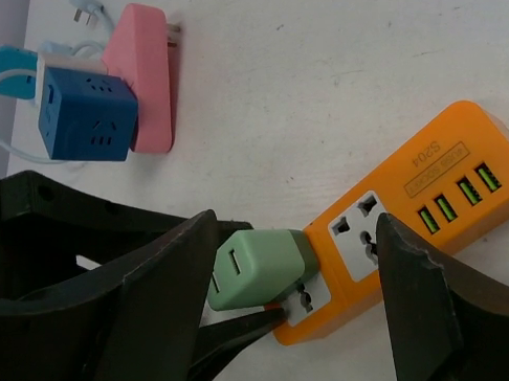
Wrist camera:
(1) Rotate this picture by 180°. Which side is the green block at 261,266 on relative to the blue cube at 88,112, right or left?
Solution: left
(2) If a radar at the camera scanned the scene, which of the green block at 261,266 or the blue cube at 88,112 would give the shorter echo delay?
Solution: the green block
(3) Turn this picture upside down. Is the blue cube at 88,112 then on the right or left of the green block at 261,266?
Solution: right
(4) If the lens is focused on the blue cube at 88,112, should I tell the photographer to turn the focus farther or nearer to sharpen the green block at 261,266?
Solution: nearer
